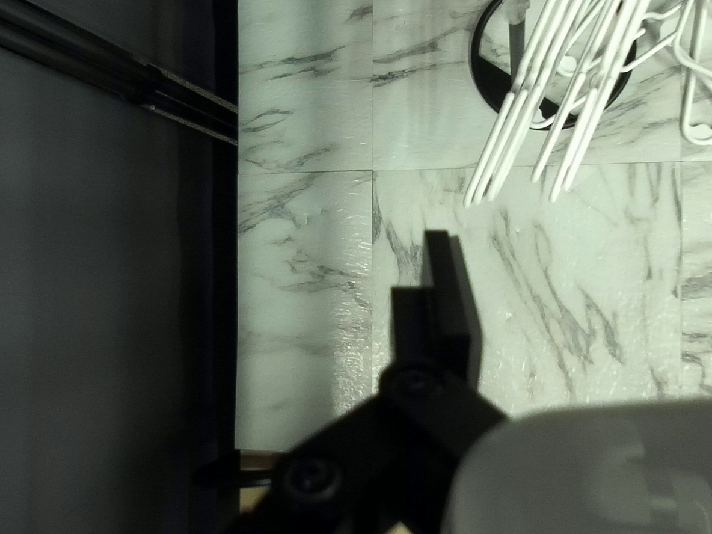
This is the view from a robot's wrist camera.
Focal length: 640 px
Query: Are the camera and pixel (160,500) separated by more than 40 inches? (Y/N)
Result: N.
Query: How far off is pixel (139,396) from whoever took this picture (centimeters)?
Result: 74.6 centimeters.
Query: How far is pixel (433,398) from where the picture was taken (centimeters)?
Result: 10.4 centimeters.
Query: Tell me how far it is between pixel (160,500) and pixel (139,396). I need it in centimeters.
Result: 13.0 centimeters.
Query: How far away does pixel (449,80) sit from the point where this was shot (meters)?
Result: 0.693 meters.
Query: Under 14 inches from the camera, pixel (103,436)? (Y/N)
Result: N.
